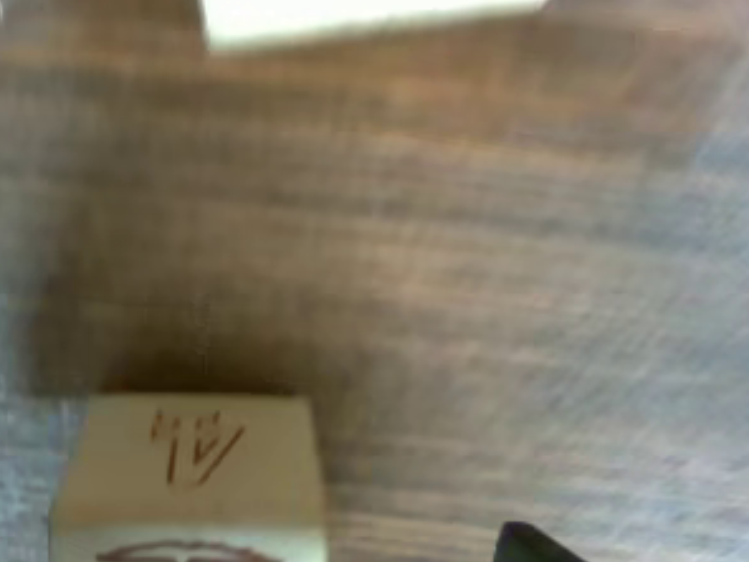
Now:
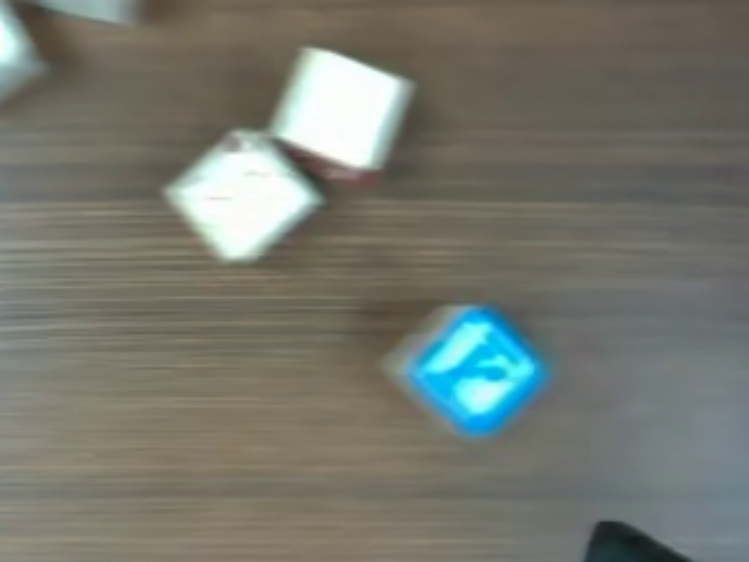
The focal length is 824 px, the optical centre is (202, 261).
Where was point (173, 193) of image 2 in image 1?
out of view
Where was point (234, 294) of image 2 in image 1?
out of view
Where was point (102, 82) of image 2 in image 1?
out of view
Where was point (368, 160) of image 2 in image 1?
out of view
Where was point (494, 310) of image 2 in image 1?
out of view
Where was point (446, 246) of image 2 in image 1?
out of view
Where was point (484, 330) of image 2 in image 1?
out of view
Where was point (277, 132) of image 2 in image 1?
out of view
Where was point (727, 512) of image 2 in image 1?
out of view
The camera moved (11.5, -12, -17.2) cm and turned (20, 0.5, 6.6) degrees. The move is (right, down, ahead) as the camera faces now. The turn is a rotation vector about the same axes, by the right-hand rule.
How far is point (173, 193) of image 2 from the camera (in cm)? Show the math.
Same point in image 1: out of view, so can't triangulate
Estimated depth ≈ 28.1 cm
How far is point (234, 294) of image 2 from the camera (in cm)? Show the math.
Same point in image 1: out of view, so can't triangulate
Estimated depth ≈ 27.9 cm
